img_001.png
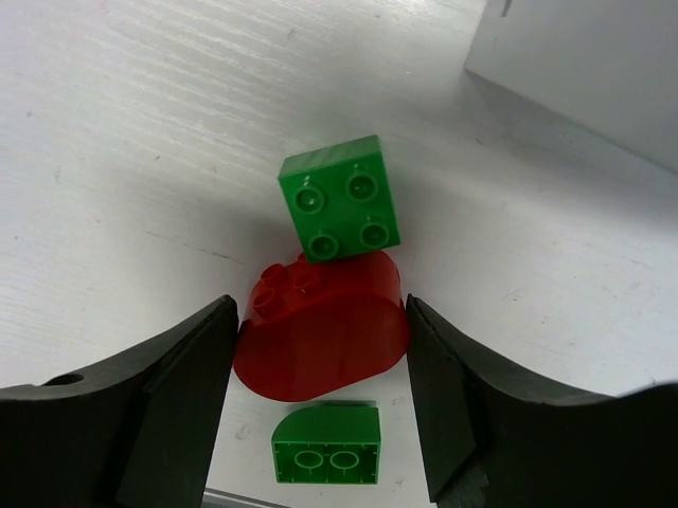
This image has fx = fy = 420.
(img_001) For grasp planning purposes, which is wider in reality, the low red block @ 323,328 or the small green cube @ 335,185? the low red block
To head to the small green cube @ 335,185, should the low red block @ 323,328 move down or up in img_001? up
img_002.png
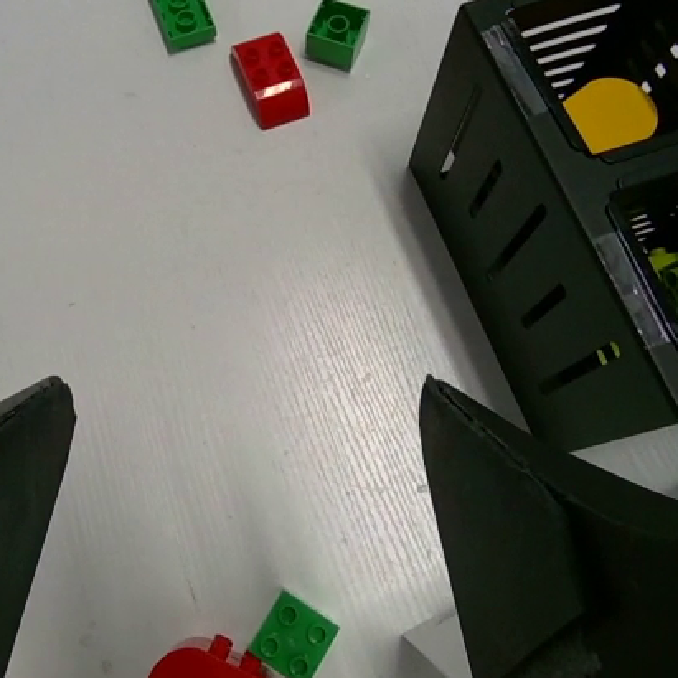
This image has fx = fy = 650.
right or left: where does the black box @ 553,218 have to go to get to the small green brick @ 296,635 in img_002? left
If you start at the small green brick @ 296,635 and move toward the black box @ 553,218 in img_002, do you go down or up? up
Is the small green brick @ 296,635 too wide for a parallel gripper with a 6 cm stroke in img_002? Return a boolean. false
